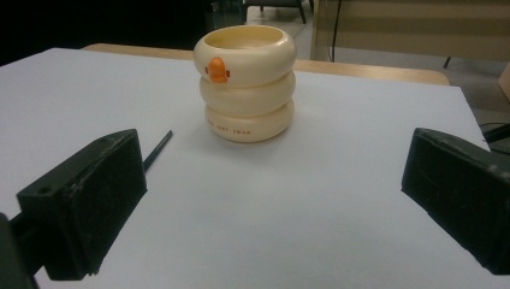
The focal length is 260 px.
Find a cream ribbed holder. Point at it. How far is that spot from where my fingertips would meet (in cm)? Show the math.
Where the fingertips would meet: pixel (275, 159), depth: about 11.2 cm
Cream ribbed holder: pixel (243, 54), depth: about 22.5 cm
Ahead = object depth - fingertip depth = 22.5 - 11.2 = 11.3 cm
Right of the fingertips: about -1.8 cm
Down from the fingertips: about -8.4 cm
Distance = sqrt(ahead^2 + right^2 + down^2) = sqrt(11.3^2 + (-1.8)^2 + (-8.4)^2) = 14.2 cm
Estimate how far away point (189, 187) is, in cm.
23.9
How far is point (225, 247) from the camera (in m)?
0.189
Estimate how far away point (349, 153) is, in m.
0.257
